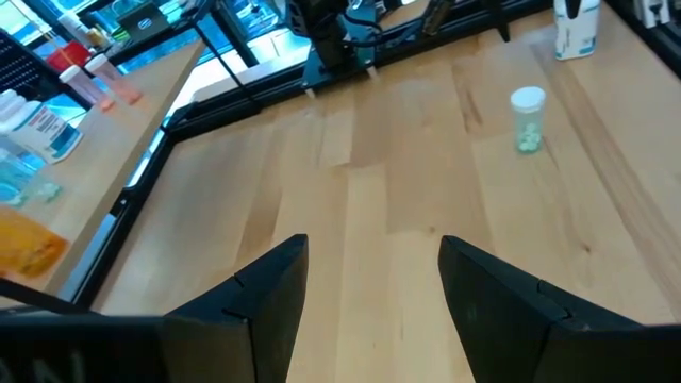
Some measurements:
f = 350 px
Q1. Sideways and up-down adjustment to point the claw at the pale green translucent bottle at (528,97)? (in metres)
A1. Just 0.148m right and 0.034m up.

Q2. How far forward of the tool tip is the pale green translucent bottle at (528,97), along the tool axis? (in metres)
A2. Something like 0.210m.

